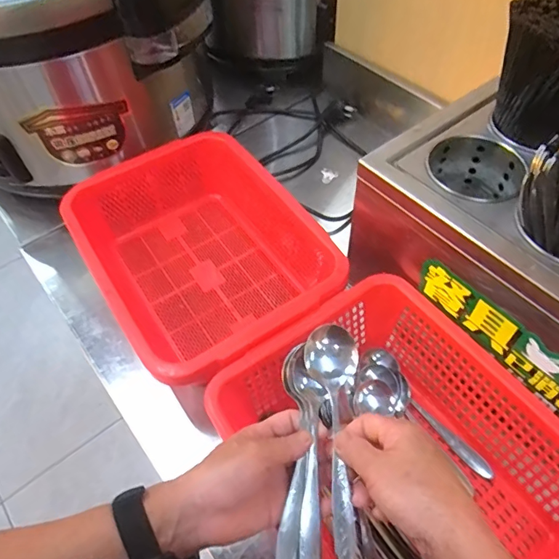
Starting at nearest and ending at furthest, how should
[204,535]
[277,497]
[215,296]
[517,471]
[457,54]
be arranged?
[204,535] → [277,497] → [517,471] → [215,296] → [457,54]

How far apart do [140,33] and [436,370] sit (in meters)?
0.548

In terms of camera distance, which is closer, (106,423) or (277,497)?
(277,497)

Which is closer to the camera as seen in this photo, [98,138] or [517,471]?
[517,471]

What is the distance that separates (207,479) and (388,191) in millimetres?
334

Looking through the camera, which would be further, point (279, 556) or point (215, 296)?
point (215, 296)

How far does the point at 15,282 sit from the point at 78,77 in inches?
48.41

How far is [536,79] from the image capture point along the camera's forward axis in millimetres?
446

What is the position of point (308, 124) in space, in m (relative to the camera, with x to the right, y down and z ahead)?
(0.056, -0.297, 0.907)

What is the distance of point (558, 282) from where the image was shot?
0.432m

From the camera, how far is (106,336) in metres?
0.635

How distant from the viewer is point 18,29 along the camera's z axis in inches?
20.88

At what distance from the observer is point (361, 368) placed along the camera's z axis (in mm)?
562

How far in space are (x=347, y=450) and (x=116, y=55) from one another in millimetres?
550

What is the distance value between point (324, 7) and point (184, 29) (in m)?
0.349

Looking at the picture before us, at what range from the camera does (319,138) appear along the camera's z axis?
0.852 m

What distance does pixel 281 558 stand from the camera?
1.237 ft

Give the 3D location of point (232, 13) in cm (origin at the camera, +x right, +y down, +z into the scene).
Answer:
(-8.6, -48.9, 86.8)

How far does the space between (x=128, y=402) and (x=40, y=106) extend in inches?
15.94

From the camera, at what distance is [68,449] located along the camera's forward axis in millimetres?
1364

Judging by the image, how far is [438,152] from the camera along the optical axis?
52.5cm

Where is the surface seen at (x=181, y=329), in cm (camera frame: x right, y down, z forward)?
(-12.8, 6.4, 61.4)

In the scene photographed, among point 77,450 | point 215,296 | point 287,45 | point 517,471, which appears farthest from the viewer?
point 77,450
